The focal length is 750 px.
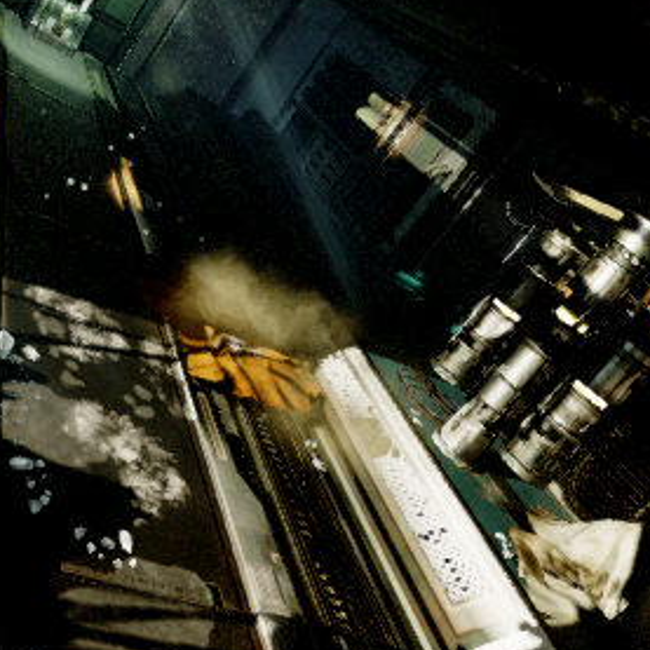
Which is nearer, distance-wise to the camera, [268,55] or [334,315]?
[334,315]

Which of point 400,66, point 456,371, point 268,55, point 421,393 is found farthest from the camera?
point 268,55

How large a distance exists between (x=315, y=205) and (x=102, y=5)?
16.5ft

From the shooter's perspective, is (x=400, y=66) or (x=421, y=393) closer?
(x=421, y=393)

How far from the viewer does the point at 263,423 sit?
5856 mm

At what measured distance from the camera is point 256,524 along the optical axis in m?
4.74

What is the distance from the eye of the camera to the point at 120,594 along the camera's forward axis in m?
3.64

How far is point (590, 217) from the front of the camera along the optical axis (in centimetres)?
766

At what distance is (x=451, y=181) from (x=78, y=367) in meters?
6.36

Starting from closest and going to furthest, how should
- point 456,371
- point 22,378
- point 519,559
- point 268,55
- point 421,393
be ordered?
point 22,378 → point 519,559 → point 456,371 → point 421,393 → point 268,55

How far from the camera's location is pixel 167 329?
19.7 ft

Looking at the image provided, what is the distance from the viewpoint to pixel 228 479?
4901 mm

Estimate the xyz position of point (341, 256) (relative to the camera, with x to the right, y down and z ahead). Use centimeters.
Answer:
(17, -93, 986)

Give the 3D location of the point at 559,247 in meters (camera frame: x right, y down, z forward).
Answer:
(1.87, -0.68, 6.43)

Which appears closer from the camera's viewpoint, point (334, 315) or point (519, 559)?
point (519, 559)

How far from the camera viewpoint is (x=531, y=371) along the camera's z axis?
6.27 metres

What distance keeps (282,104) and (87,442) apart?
10897 millimetres

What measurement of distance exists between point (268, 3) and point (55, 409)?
10512mm

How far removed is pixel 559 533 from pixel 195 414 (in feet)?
10.3

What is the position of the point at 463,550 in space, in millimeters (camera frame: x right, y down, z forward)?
(903, 1495, 5655)

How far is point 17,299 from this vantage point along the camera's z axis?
194 inches

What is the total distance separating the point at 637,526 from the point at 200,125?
27.4ft

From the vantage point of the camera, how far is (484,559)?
5.59 metres
